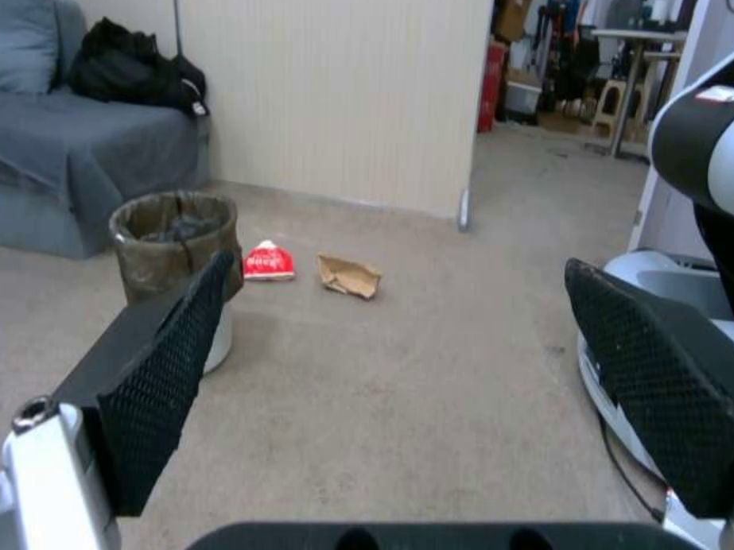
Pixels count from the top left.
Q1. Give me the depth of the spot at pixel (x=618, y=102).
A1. 409.1 cm

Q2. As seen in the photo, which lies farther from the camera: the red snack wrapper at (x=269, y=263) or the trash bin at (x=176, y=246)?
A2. the red snack wrapper

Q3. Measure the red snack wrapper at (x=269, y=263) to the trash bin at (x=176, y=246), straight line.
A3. 48.0 cm

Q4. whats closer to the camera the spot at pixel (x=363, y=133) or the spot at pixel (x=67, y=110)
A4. the spot at pixel (x=67, y=110)

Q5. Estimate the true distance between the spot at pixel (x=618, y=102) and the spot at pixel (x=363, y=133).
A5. 369.9 cm

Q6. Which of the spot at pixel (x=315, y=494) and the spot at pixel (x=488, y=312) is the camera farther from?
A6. the spot at pixel (x=488, y=312)

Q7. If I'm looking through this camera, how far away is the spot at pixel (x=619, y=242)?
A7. 171.1 cm

